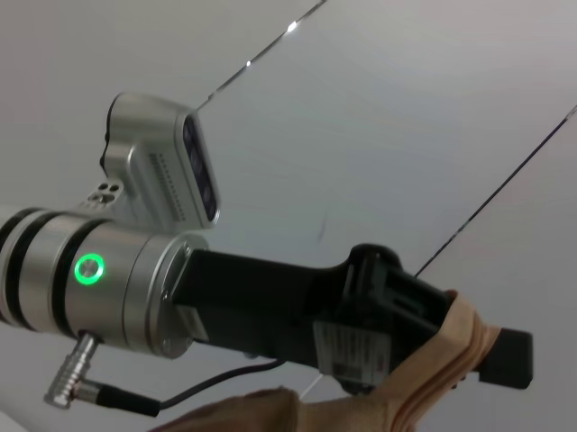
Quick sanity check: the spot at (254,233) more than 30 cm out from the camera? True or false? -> true
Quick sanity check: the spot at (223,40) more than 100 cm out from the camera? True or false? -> false
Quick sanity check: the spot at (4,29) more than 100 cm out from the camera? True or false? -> false
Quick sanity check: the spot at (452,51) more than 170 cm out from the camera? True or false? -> false
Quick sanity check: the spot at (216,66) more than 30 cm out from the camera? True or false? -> true
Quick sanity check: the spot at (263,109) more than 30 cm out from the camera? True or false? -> true
